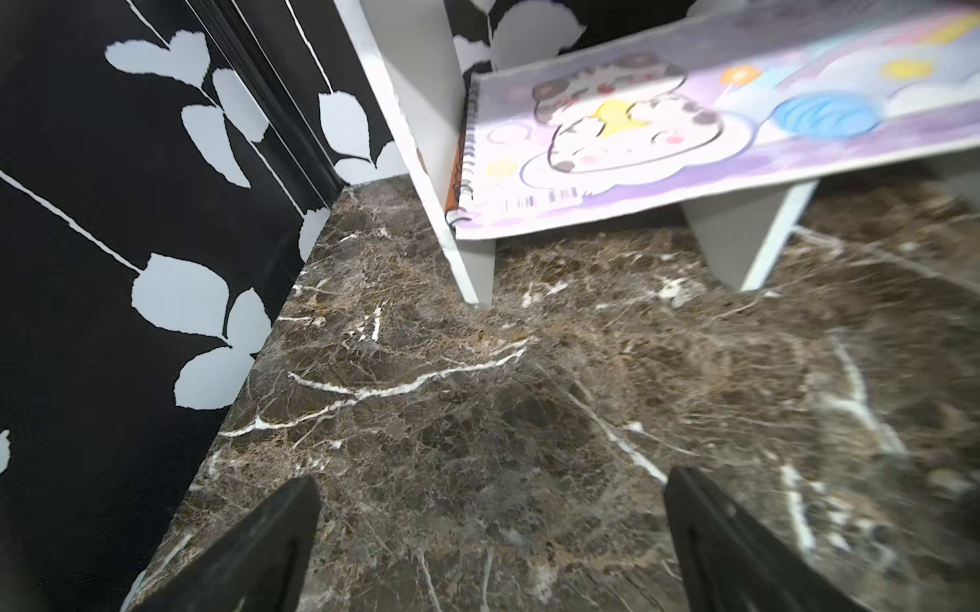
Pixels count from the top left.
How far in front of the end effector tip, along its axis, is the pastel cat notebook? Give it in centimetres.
~14.2 centimetres
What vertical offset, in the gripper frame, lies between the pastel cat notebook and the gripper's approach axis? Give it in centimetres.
up by 9.6 centimetres
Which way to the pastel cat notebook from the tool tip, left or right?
right
